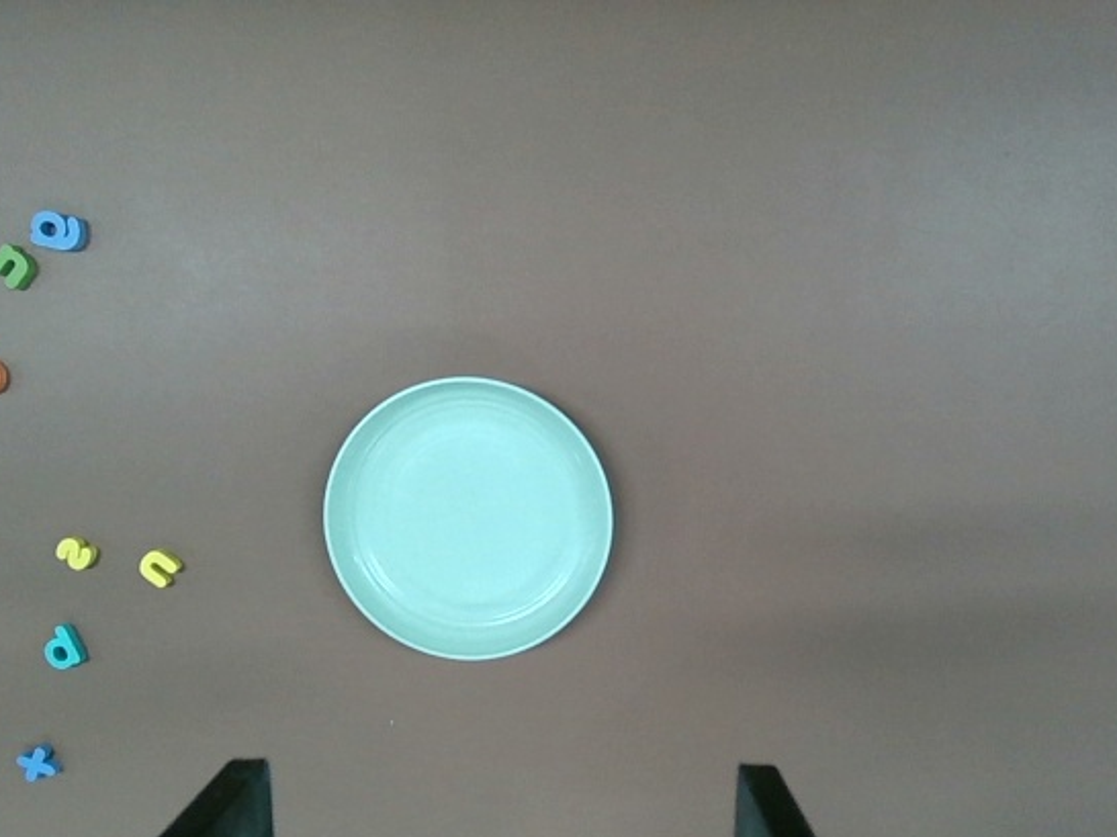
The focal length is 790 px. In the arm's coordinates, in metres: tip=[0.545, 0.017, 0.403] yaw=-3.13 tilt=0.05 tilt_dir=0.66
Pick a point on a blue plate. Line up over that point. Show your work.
Blue plate: at (469, 502)
Spot straight below the gripper: (563, 497)
Offset right in the image ≈ -0.067 m
Offset up in the image ≈ -0.002 m
Image right, in the arm's axes = (cos(yaw), sin(yaw)) = (cos(-3.13), sin(-3.13)) = (-1.000, -0.012)
Image up, in the arm's axes = (-sin(yaw), cos(yaw)) = (0.012, -1.000)
Move = offset right * image right + offset up * image up = -0.067 * (-1.000, -0.012) + (-0.002) * (0.012, -1.000) = (0.067, 0.003) m
Target = tip + move = (0.545, 0.017) + (0.067, 0.003) = (0.612, 0.020) m
Length of the move = sqrt(0.067^2 + 0.003^2) = 0.067 m
Already lined up (within 0.02 m)? 0.067 >= 0.02, so no
